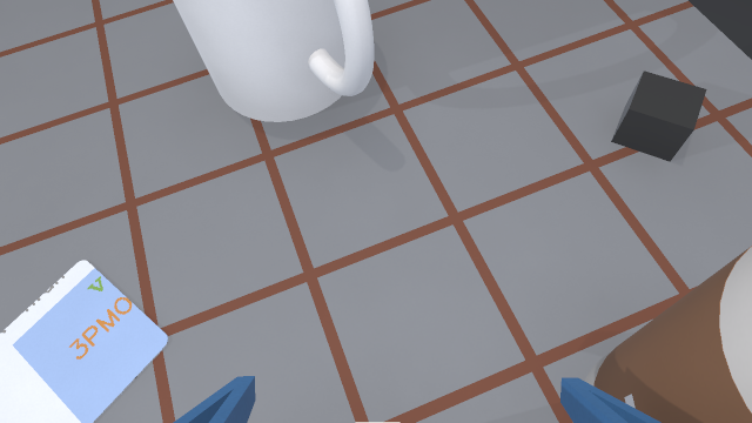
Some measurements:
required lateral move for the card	Left
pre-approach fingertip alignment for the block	Right: 9.9 centimetres and up: 6.8 centimetres
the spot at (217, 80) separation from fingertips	16.0 centimetres
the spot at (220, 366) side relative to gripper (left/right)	Left
